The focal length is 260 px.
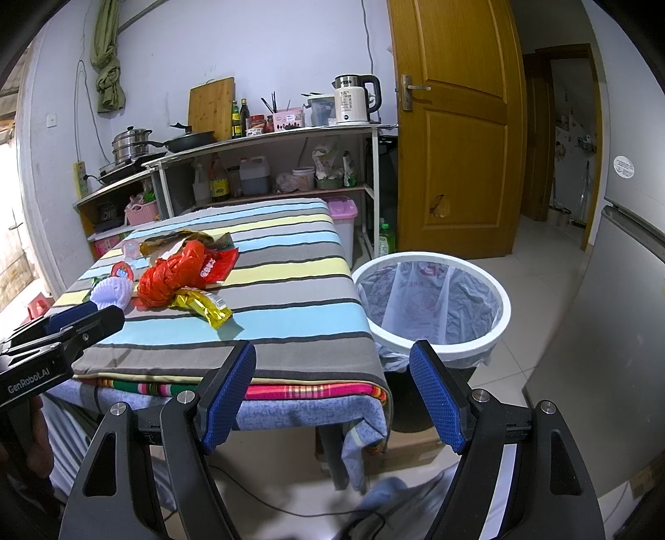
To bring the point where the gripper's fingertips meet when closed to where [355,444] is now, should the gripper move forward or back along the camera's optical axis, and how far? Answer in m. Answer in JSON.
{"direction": "forward", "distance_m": 0.060}

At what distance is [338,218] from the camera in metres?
1.137

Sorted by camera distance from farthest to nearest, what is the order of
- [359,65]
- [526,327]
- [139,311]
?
[359,65] > [526,327] > [139,311]

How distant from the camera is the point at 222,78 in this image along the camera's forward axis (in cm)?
107.0

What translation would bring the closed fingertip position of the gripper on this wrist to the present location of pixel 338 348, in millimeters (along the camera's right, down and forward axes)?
(6, 21, 79)

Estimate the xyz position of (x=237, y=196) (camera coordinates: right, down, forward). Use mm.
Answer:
(-533, -470, 1337)

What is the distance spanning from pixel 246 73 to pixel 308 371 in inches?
64.06

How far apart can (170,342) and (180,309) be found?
0.060m

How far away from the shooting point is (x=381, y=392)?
0.584ft

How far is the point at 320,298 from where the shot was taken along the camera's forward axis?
271 millimetres

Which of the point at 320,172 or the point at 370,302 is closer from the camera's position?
the point at 370,302

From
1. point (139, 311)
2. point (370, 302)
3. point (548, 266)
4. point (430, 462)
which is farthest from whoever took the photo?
point (548, 266)

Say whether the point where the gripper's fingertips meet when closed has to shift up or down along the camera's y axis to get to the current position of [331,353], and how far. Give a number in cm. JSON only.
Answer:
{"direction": "down", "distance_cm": 2.4}

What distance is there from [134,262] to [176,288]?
10.00 inches

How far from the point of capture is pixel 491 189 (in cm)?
114.1

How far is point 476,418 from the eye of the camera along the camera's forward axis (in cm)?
6.3

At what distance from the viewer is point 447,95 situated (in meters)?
0.877

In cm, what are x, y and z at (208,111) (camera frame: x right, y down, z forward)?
(-70.6, -97.1, 111.8)

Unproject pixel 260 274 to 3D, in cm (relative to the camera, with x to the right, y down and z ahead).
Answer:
(-9.1, -0.6, 32.2)

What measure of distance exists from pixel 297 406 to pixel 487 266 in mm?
1455

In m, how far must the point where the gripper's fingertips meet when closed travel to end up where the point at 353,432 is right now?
0.114

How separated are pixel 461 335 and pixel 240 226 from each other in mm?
488

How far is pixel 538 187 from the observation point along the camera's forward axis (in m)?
1.834

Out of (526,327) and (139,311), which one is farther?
(526,327)

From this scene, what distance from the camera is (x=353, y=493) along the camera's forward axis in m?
0.442

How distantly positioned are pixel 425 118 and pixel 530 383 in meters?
1.140

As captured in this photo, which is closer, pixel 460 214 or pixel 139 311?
pixel 139 311
